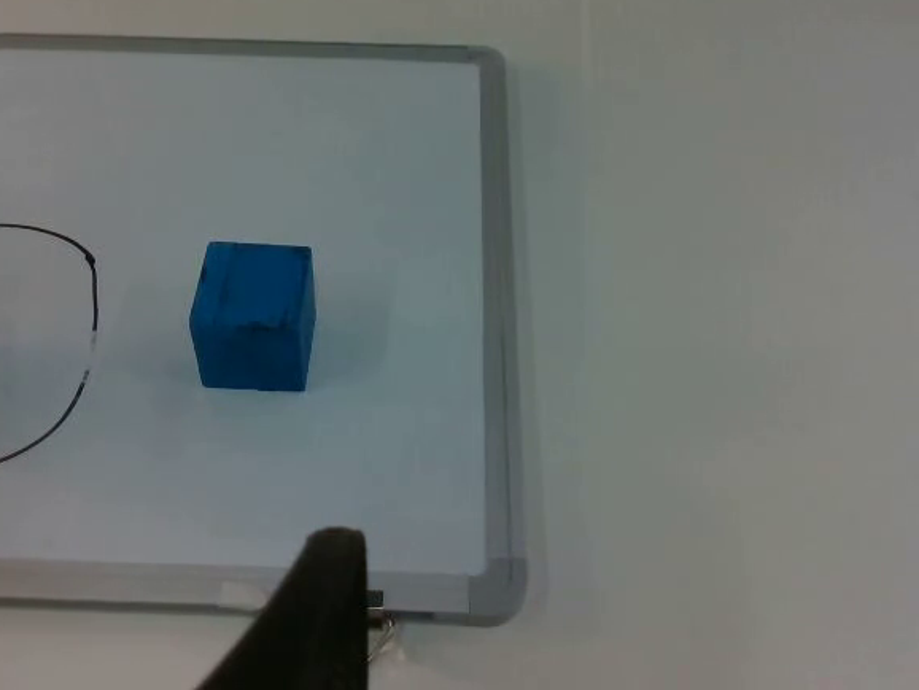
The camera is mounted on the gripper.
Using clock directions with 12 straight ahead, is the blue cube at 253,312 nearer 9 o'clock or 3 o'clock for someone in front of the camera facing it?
3 o'clock.
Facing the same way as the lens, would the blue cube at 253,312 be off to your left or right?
Left.
